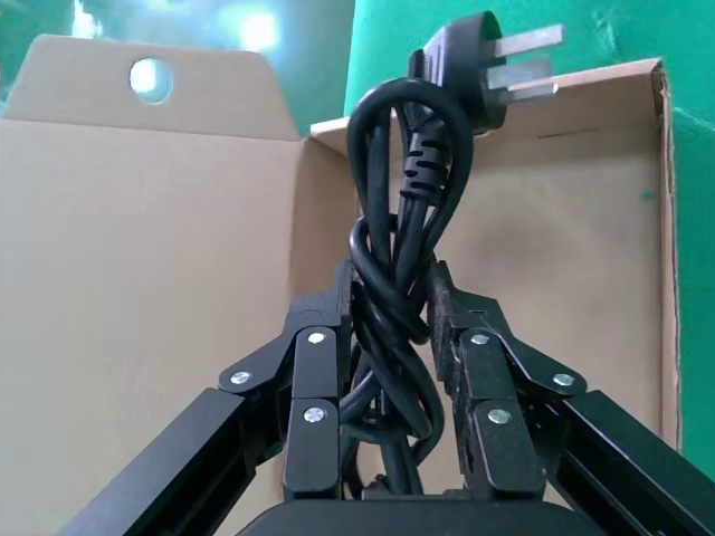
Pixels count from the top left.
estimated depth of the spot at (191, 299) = 0.27 metres
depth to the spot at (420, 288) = 0.15 metres
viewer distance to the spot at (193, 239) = 0.27 metres
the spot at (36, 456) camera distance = 0.26 metres
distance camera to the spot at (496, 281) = 0.26 metres
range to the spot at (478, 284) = 0.27 metres
